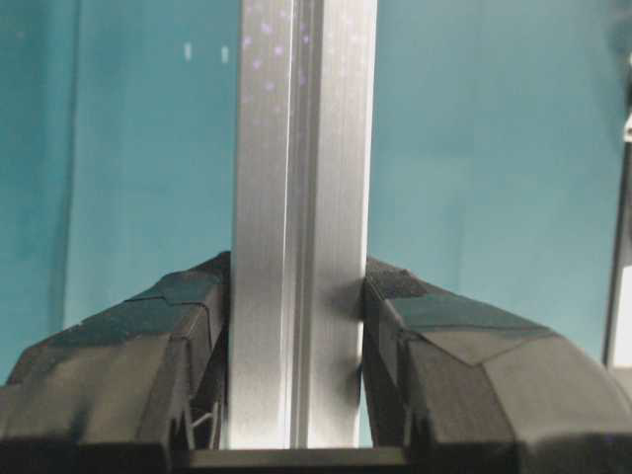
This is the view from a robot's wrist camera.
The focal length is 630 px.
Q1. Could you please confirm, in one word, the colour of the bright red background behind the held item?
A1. Teal

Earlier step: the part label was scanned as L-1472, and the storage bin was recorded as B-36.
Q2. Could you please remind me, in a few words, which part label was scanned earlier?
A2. Part label L-1472

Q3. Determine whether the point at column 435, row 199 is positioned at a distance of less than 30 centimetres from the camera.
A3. no

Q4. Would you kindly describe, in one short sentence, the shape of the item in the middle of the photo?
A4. It is long and straight, with a groove running along its length.

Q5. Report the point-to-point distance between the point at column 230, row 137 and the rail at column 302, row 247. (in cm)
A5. around 41.4 centimetres

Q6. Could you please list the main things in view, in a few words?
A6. Gripper fingers, grooved silver metal bar, teal surface

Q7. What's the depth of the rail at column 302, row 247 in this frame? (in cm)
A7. around 13.7 centimetres

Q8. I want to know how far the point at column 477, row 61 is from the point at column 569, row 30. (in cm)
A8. around 8.7 centimetres

